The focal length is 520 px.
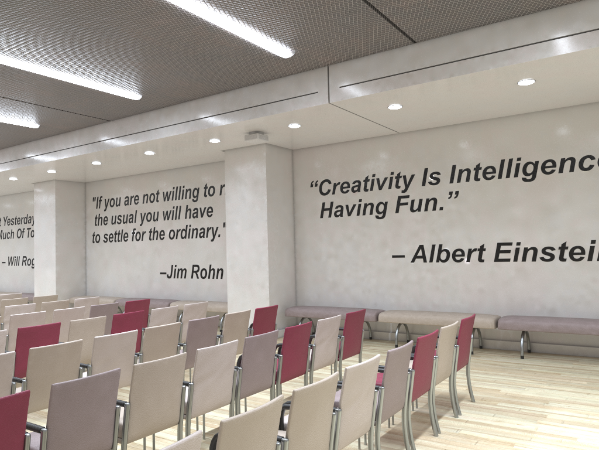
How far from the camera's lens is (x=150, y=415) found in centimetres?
342

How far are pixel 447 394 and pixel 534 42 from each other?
151 inches

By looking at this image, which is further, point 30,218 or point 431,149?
point 30,218

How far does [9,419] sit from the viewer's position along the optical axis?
8.68 ft

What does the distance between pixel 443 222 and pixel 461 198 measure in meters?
0.49

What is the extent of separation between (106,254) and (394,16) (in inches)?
403

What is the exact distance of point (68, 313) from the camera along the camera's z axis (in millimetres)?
6844

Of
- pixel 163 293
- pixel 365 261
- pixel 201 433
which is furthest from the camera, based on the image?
pixel 163 293

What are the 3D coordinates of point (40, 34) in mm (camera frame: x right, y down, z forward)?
(-2830, -2081, 5672)

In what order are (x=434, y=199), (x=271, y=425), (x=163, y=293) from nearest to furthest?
(x=271, y=425) < (x=434, y=199) < (x=163, y=293)

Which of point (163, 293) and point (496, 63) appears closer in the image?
point (496, 63)

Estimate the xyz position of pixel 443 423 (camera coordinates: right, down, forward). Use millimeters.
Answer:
(1284, 1766, 4637)

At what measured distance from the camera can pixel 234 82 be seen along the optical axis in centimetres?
745

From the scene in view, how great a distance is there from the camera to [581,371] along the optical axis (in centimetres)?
634

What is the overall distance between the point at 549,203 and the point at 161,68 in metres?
5.75

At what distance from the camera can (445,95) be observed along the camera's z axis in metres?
6.67

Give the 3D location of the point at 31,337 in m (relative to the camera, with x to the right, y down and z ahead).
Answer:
(-2.69, 1.12, 5.21)

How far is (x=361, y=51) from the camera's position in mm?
6419

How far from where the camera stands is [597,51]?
526 centimetres

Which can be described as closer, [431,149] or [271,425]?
[271,425]

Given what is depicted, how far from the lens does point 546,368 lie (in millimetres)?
6560

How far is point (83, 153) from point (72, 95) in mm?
2217

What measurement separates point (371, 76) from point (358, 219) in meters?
3.25
